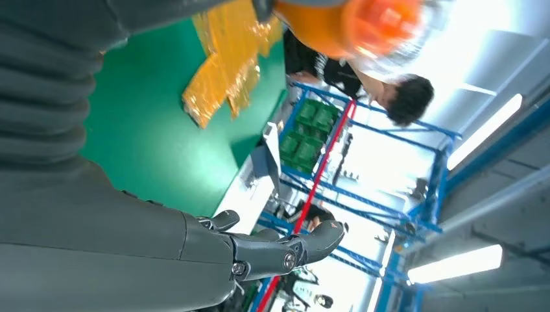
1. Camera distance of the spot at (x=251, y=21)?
67.0 cm
